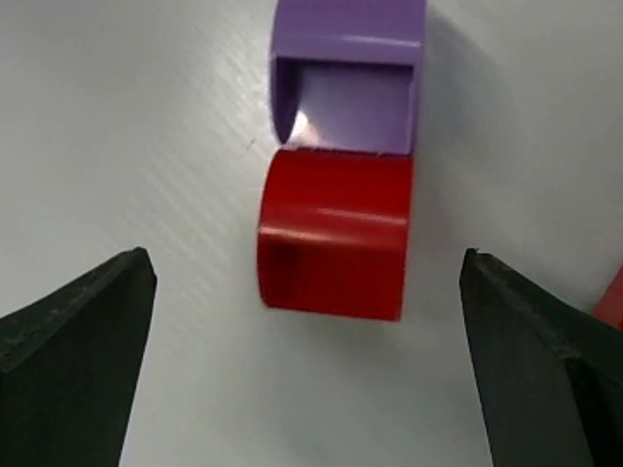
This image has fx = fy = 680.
At which pixel can you see the red curved plastic brick, and how far away, in centimetres?
Answer:
(333, 231), 15 centimetres
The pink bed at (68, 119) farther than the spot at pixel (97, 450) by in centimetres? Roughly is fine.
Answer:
not in this picture
Where in the image do you see a purple curved plastic brick, and how far from the camera (in centimetres)?
Answer:
(347, 68), 15 centimetres
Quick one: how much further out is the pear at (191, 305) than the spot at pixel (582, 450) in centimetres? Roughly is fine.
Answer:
no pear in view
